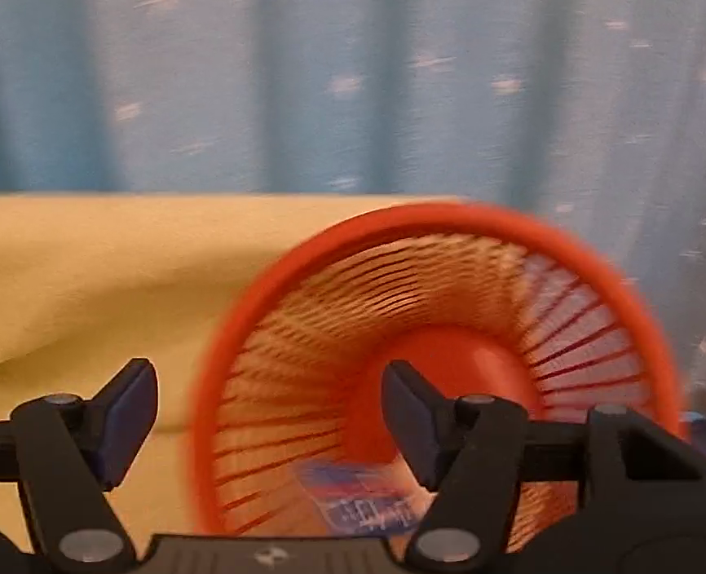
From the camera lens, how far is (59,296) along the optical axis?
0.366m

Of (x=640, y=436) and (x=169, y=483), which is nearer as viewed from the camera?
(x=640, y=436)

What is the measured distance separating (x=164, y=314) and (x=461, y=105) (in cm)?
28.8

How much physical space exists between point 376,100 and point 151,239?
237 mm

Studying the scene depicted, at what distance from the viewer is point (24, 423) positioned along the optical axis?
0.086 meters

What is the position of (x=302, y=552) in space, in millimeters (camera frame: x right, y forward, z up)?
(-5, 64, -30)

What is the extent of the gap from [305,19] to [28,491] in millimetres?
446

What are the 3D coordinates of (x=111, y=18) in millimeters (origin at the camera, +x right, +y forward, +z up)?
(-169, 385, 191)

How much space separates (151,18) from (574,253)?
33.6cm

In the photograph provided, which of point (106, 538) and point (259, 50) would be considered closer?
point (106, 538)

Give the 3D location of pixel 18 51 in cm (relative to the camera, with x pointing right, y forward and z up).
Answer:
(-29.0, 45.5, 20.5)

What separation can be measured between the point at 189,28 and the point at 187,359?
239mm

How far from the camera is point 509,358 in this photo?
0.382 m

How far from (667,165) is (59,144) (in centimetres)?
56.6

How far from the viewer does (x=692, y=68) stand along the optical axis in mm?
458

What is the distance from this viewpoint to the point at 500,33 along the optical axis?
0.448 metres

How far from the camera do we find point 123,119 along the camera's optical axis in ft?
1.412

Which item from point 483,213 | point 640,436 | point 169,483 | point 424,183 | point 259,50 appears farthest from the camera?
point 424,183

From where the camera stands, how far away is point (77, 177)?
51.6 cm

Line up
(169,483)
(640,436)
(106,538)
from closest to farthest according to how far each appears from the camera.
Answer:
(106,538) < (640,436) < (169,483)

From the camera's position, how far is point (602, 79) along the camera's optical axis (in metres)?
0.459

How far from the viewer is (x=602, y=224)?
0.543 meters
